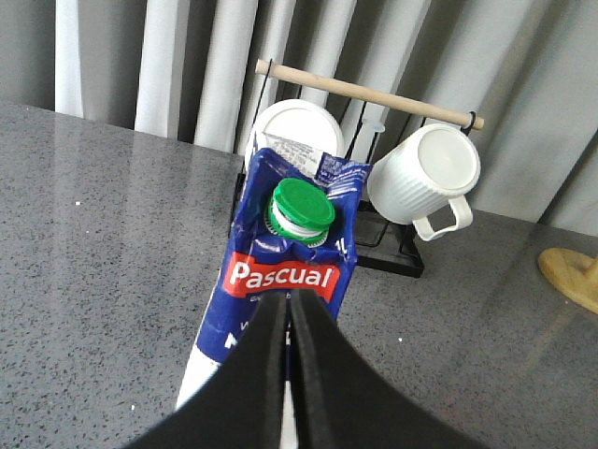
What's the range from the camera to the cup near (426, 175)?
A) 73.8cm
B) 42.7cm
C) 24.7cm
B
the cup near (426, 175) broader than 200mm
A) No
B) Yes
A
